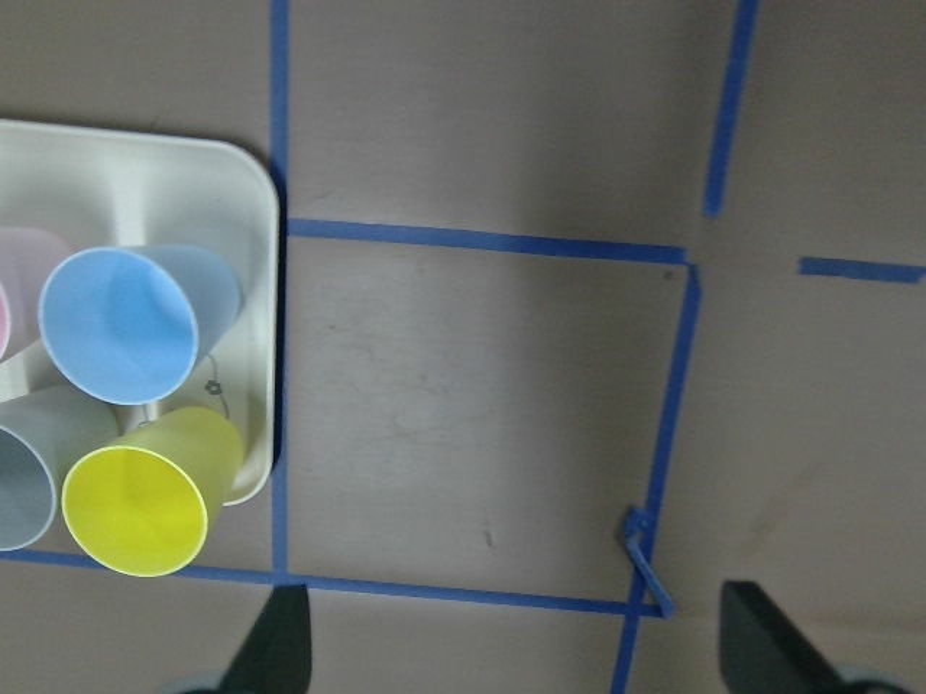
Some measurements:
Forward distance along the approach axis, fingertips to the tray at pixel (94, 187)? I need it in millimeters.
234
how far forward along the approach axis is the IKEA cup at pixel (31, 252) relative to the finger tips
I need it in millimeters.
199
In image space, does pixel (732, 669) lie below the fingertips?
yes
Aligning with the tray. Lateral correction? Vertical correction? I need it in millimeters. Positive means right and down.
[-224, -126]
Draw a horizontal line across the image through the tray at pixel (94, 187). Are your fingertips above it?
no
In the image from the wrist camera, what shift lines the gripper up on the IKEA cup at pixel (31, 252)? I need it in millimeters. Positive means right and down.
[-240, -88]
